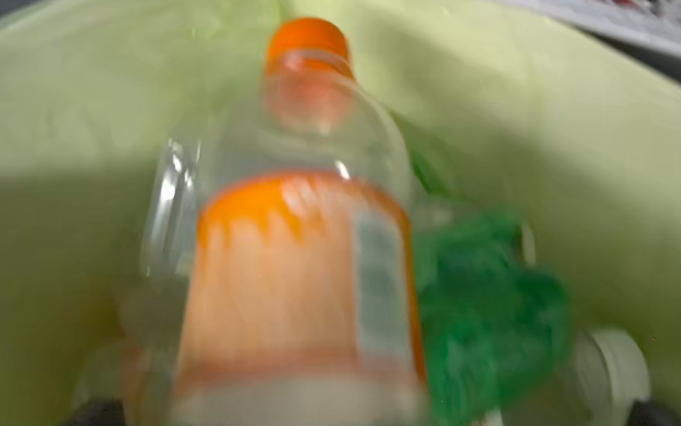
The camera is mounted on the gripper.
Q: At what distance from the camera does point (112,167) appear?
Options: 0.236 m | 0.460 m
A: 0.236 m
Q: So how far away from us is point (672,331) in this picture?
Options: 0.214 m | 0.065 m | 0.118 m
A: 0.214 m
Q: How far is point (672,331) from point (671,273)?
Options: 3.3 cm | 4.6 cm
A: 3.3 cm
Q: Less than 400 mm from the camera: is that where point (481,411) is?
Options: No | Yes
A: Yes
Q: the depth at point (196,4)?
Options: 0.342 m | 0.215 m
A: 0.215 m
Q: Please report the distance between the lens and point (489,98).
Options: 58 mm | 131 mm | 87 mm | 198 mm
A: 198 mm
